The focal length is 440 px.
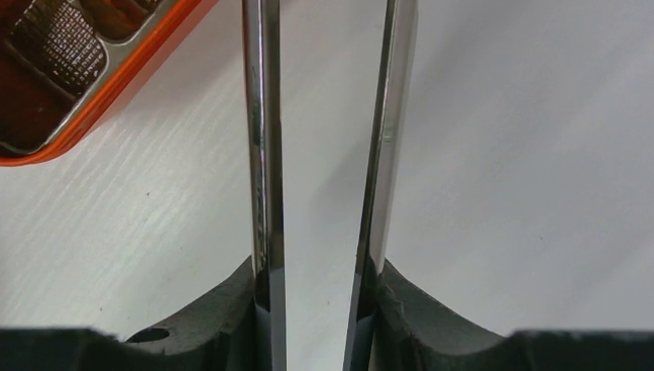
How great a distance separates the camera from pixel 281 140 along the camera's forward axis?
184 mm

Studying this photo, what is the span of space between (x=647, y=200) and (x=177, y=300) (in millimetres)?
242

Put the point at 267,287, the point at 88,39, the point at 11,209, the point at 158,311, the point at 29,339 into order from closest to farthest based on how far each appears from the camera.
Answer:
the point at 29,339 → the point at 267,287 → the point at 88,39 → the point at 11,209 → the point at 158,311

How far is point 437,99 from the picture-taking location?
189mm

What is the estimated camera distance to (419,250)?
215 mm

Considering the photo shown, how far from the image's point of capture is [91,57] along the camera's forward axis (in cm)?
15.9

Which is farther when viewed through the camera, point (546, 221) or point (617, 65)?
point (546, 221)

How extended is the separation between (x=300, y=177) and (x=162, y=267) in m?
0.076

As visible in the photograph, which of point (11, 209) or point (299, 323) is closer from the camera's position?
point (11, 209)

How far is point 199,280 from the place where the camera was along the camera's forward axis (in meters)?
0.204

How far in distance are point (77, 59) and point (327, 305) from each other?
0.504ft

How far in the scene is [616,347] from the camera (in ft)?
0.110

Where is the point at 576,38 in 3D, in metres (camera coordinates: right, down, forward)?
(0.106, -0.062, 0.188)

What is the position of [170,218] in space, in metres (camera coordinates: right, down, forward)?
(-0.069, 0.015, 0.191)

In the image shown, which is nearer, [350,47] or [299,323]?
[350,47]

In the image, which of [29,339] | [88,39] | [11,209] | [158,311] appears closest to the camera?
[29,339]

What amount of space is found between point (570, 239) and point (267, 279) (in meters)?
0.186

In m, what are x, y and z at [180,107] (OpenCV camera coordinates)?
(-0.059, -0.031, 0.174)

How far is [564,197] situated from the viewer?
216mm

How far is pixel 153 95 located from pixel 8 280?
0.359 feet

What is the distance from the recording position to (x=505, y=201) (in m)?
0.212

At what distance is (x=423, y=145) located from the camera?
195 millimetres

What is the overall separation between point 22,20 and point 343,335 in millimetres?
195
